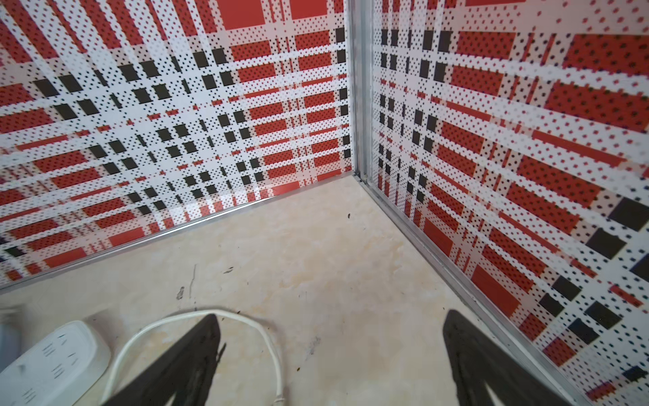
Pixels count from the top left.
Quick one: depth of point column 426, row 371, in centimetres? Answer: 25.2 centimetres or so.
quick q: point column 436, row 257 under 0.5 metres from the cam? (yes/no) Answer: Yes
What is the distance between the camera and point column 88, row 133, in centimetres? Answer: Close to 38.7 centimetres.
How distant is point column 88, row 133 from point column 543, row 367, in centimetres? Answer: Looks like 74.6 centimetres.
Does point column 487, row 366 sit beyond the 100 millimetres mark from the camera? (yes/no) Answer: No
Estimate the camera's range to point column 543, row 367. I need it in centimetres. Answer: 28.1 centimetres from the camera.
